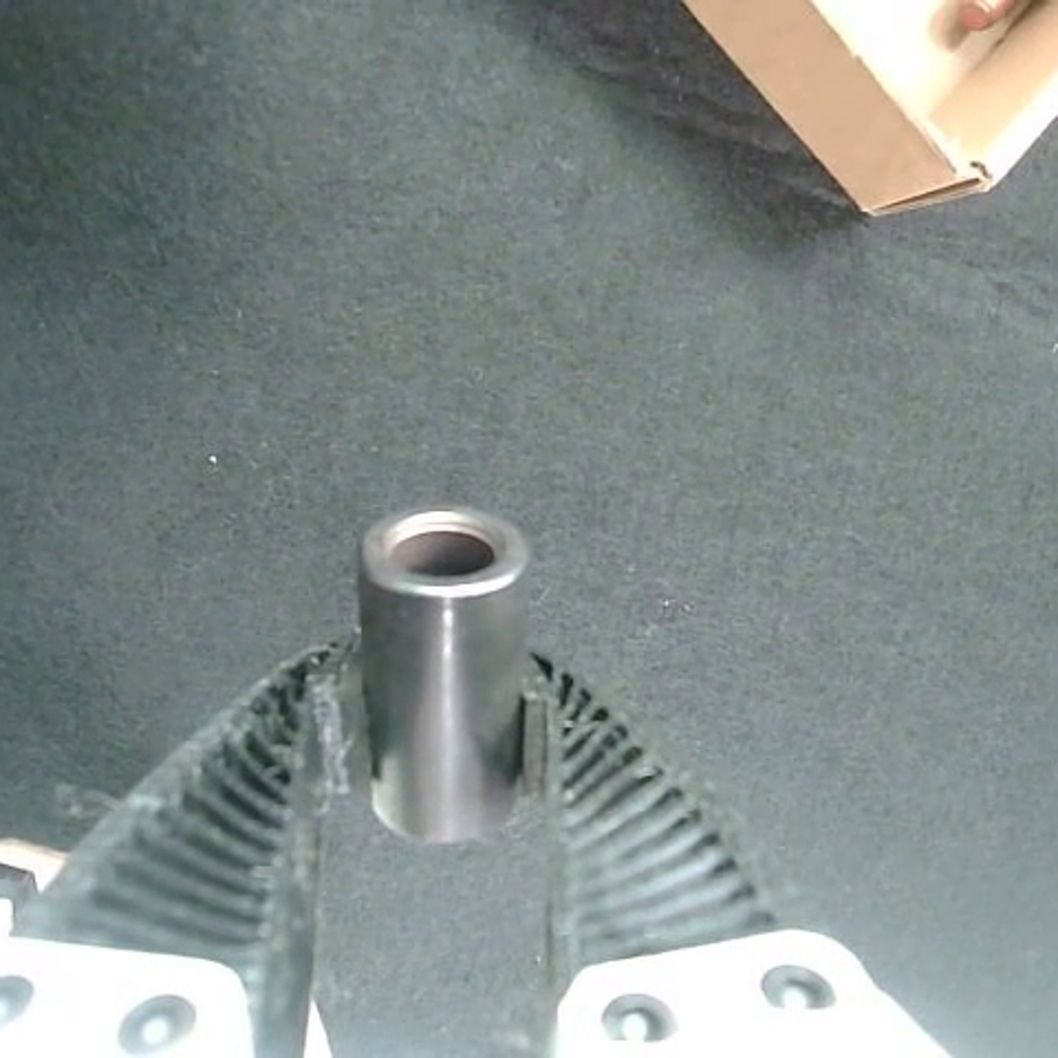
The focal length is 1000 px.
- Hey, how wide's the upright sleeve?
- approx. 2 cm
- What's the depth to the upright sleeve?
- approx. 11 cm
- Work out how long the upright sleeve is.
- approx. 4 cm
